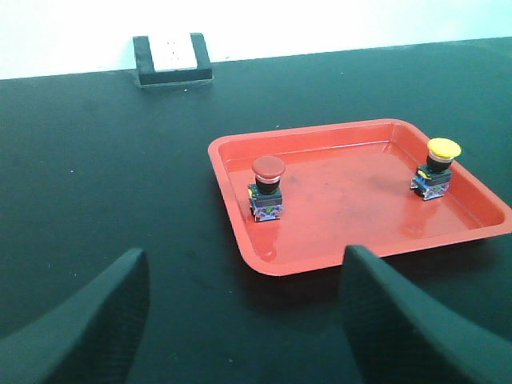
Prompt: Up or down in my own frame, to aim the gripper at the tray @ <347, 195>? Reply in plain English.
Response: Go down.

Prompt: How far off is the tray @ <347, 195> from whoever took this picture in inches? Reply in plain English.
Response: The depth is 20.8 inches.

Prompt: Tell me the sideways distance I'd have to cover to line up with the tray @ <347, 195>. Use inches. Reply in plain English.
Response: It comes to 5.4 inches right.

